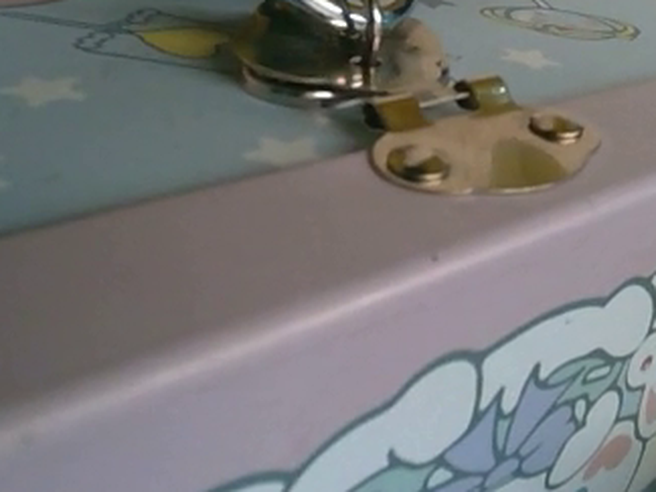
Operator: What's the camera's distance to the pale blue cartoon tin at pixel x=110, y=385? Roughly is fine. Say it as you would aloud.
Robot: five centimetres
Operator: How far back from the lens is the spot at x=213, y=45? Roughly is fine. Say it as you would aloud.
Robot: nine centimetres
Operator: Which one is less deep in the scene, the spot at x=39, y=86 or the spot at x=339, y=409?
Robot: the spot at x=339, y=409
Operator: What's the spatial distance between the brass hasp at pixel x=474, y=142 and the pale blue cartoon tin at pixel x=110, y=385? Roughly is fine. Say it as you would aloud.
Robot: four centimetres
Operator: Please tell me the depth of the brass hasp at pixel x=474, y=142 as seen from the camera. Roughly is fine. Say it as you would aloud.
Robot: seven centimetres
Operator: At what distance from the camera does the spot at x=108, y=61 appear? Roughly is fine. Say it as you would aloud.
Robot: eight centimetres
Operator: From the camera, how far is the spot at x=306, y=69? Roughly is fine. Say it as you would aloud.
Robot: eight centimetres
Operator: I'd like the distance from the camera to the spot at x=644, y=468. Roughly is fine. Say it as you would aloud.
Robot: ten centimetres
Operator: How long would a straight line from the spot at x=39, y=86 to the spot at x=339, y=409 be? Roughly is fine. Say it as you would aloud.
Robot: four centimetres
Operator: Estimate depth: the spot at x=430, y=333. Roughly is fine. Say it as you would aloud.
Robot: six centimetres
